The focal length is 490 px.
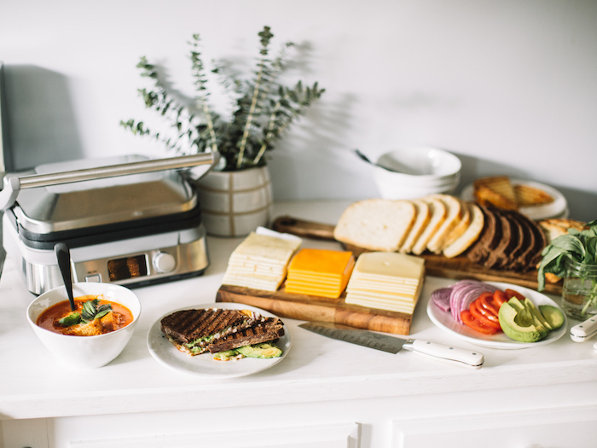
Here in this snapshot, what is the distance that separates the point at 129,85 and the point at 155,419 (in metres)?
1.02

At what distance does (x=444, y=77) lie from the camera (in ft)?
5.25

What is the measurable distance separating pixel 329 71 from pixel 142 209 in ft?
2.57

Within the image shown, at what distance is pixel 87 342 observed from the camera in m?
0.85

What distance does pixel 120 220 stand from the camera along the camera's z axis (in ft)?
3.68

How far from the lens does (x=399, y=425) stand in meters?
0.96

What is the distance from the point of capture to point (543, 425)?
3.27 feet

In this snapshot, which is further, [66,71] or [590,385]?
[66,71]

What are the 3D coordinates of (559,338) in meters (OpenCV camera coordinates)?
(0.54, 0.24, 1.01)

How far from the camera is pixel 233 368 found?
0.90 m

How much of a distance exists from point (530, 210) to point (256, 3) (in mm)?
1041

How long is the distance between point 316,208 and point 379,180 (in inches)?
11.0

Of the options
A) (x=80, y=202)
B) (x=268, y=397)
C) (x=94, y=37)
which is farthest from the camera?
(x=94, y=37)

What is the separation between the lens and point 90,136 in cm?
155

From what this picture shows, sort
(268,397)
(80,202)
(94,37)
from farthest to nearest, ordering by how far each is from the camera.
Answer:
1. (94,37)
2. (80,202)
3. (268,397)

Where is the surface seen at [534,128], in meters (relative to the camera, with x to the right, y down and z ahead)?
(0.80, -0.32, 1.66)

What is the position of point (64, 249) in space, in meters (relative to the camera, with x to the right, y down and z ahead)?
(-0.47, 0.05, 0.98)

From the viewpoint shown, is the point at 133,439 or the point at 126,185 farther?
the point at 126,185

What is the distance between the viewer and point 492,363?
37.3 inches

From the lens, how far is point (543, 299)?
3.69ft

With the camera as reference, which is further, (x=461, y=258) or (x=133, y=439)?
(x=461, y=258)

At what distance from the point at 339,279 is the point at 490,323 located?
1.09ft

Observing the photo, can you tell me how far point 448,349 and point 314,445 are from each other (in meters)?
0.32
